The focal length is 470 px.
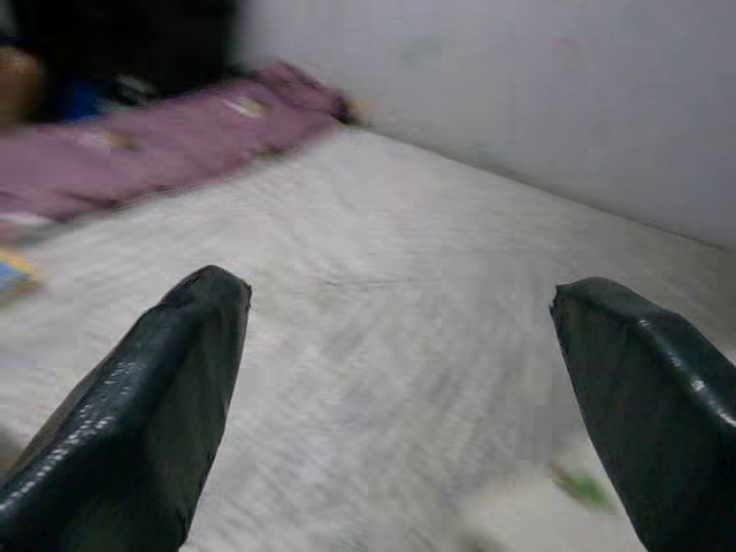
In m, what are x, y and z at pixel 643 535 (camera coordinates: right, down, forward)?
(0.043, 0.042, 0.073)

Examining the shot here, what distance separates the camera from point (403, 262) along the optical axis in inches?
35.56

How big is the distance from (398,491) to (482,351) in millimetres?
288

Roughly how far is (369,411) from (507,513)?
0.225 m

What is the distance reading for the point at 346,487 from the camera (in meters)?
0.501

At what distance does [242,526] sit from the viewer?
1.474 ft

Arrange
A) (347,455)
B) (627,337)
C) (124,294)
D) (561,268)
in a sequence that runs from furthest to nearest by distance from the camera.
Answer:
1. (561,268)
2. (124,294)
3. (347,455)
4. (627,337)

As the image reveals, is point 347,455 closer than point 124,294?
Yes

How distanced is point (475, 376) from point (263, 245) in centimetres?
44.6

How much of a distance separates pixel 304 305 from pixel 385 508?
1.131 ft

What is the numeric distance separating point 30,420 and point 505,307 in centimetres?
70.3

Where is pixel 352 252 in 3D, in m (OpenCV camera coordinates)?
(-0.029, -0.034, 0.904)

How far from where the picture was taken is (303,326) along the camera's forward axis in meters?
0.704

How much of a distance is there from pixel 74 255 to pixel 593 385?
2.802ft

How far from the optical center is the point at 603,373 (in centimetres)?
8.3

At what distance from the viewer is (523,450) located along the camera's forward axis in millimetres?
585

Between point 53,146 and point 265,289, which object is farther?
point 53,146

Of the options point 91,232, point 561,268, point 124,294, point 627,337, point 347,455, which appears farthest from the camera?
point 561,268

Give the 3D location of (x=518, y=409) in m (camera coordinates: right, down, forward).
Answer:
(0.206, 0.192, 0.641)

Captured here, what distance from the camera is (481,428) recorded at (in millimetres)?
602

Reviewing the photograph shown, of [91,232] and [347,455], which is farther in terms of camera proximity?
[91,232]

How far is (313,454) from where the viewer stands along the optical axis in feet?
1.729

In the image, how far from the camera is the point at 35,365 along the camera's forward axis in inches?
22.30
